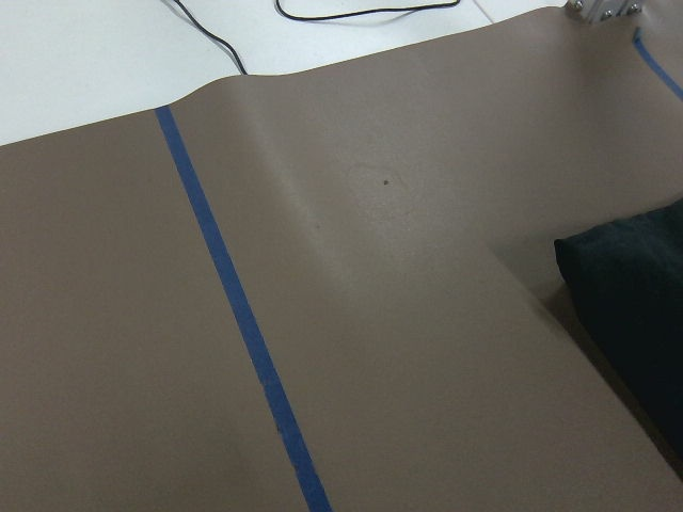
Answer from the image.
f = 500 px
The range from the camera to pixel (2, 489) is 23.2 cm.
Pixel (284, 486) has a depth from the camera of 24.5 cm.
In this image, the depth of pixel (197, 185) is roughly 32.2 cm.
The distance between the lens and pixel (666, 193) is 35.9 cm.
In this image, the depth of pixel (560, 226) is roughly 33.7 cm.
The distance between the camera and pixel (294, 120) comes out to 35.6 cm.
In this image, the depth of pixel (429, 148) is roughly 35.6 cm.
Going straight from pixel (284, 486) to pixel (666, 193) covers 32.9 cm.
